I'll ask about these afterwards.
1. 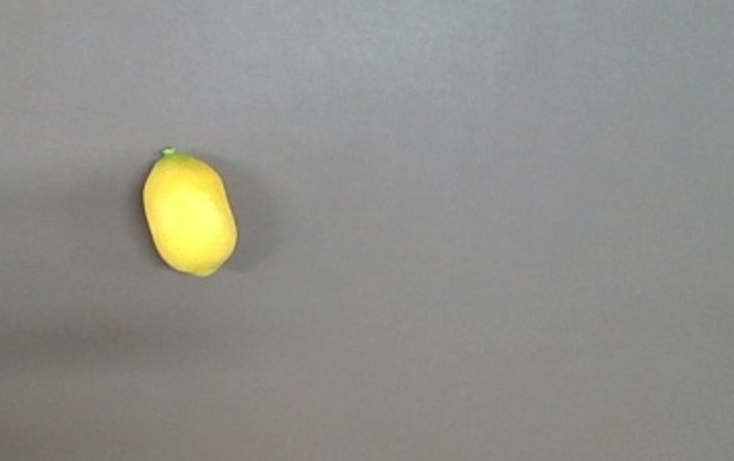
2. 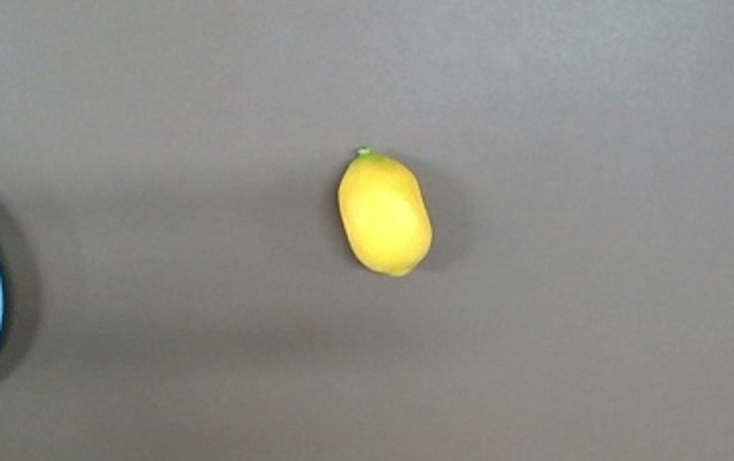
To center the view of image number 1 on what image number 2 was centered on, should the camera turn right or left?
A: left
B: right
A
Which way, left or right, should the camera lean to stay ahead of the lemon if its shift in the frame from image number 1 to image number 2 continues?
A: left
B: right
B
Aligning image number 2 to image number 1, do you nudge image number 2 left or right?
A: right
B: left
B
